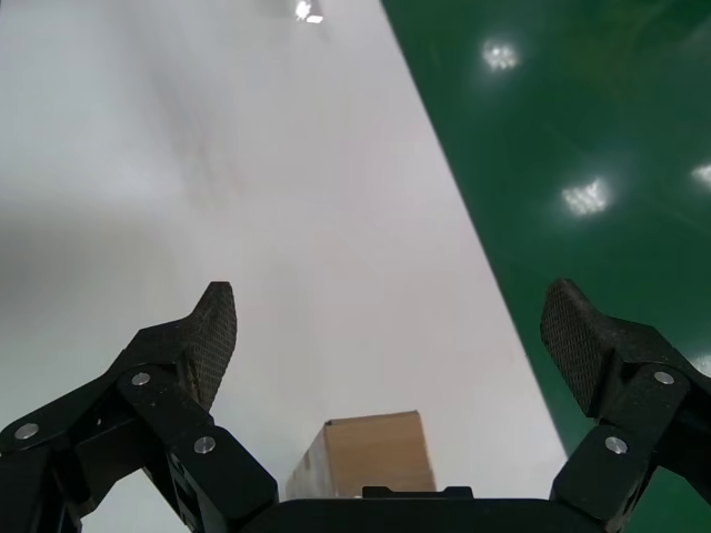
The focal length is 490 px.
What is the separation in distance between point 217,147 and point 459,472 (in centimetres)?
38.9

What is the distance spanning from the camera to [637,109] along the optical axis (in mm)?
626

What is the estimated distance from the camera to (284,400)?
408mm

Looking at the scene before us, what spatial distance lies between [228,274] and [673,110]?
23.87 inches

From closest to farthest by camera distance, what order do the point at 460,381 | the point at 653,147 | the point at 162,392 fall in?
the point at 162,392, the point at 460,381, the point at 653,147

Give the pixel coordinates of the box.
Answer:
(370, 450)

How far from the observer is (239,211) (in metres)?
0.479

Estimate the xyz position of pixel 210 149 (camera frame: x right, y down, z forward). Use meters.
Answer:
(-0.150, -0.121, 0.503)

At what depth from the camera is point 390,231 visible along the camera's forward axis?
491 mm

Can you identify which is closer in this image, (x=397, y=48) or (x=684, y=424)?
(x=684, y=424)

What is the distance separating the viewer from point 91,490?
0.308 ft

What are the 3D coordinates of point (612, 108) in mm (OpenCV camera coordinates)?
(333, -205, 621)

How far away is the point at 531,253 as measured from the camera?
0.508 metres

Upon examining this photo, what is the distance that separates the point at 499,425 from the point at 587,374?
1.062 feet

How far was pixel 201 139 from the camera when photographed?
507mm

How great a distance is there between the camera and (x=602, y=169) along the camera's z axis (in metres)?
0.572

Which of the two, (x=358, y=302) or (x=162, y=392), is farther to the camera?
(x=358, y=302)

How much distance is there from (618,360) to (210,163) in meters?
0.458
